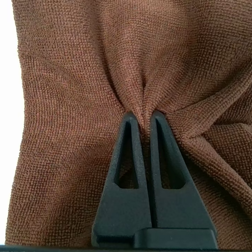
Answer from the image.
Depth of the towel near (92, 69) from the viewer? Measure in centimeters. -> About 13.1 cm
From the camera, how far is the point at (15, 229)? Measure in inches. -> About 4.7 in
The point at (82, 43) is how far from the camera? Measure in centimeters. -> About 12.9 cm
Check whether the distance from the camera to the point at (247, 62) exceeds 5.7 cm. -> Yes
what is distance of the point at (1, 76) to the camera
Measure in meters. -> About 0.138 m
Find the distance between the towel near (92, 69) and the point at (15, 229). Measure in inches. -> About 3.8 in
